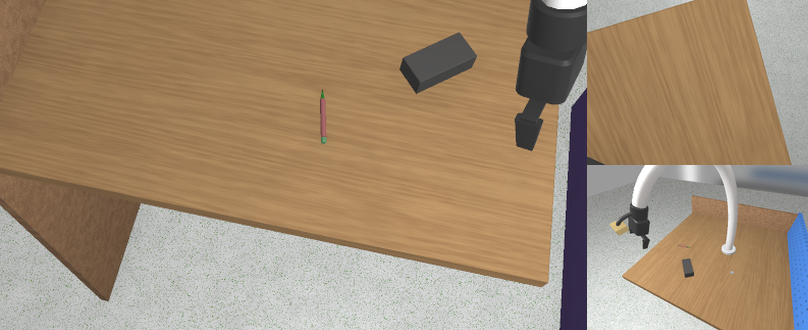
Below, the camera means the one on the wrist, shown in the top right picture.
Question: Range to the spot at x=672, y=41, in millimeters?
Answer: About 290 mm.

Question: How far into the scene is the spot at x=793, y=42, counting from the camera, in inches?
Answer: Estimated at 46.8 in.

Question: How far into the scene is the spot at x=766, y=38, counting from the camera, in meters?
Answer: Estimated at 1.164 m.

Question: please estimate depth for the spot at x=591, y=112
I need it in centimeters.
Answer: Looks like 29.7 cm.

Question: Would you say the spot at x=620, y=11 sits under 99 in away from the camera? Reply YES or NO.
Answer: YES

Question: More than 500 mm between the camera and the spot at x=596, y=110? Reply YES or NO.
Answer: NO

